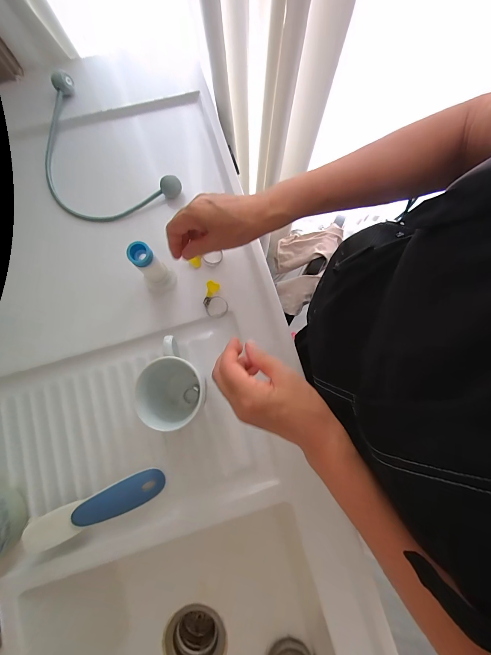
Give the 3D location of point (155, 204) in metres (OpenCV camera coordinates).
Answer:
(-0.146, -0.202, 0.461)

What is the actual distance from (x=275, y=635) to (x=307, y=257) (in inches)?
29.64

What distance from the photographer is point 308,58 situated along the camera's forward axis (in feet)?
2.038

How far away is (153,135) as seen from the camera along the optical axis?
66.5 cm

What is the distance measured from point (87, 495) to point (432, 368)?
1.417 ft

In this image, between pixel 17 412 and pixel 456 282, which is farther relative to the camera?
pixel 17 412

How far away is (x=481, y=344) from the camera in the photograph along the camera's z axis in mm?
159

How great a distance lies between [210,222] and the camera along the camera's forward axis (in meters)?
0.322

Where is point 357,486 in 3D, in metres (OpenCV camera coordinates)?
(0.101, 0.143, 0.265)

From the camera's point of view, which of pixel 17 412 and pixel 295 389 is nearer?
pixel 295 389

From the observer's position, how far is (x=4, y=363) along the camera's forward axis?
41.4 cm

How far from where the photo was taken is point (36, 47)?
0.479 metres

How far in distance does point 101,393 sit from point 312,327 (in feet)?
1.043

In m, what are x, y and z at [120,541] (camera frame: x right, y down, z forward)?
(-0.160, 0.273, 0.382)

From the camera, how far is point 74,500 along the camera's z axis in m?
0.386

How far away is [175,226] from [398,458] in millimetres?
316

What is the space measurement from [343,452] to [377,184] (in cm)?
27.5

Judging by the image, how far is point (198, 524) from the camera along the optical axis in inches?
15.37

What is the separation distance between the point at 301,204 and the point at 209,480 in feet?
1.220

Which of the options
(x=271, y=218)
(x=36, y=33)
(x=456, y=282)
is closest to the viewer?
(x=456, y=282)

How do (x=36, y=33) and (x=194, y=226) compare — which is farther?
(x=36, y=33)

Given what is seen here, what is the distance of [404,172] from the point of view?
287mm

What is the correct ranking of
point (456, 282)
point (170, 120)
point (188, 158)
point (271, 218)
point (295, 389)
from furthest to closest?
point (188, 158), point (170, 120), point (271, 218), point (295, 389), point (456, 282)
